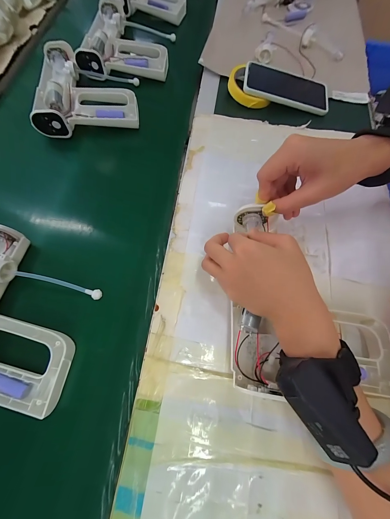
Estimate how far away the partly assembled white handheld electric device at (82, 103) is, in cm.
44.1
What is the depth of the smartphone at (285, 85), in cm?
43.5
